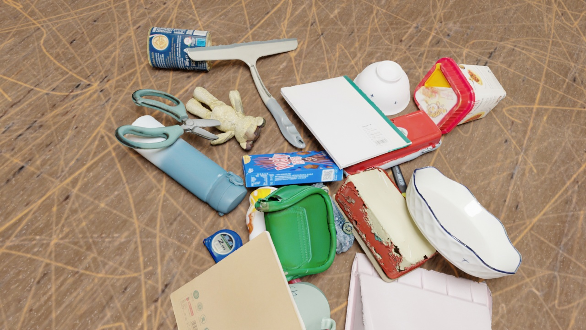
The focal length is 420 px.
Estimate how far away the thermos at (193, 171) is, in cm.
69.5
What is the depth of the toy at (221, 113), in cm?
75.5
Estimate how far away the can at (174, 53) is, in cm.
80.5
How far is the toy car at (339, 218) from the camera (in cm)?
67.7
